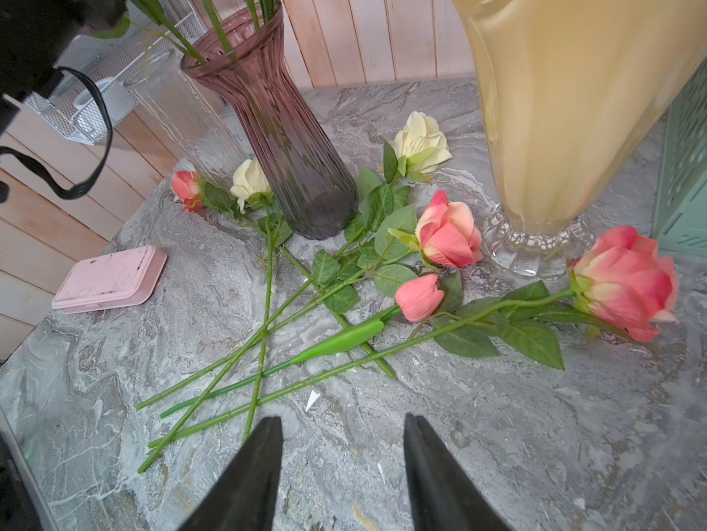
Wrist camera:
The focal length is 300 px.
Q: position of the bud wrt camera, x right, y down, z forward, units m?
A: (0.068, 0.031, 0.272)
Q: Please provide the camera-relative position of the large rose as an (x, y, z) triple in m, using the convention x right, y down, z forward.
A: (0.191, 0.012, 0.201)
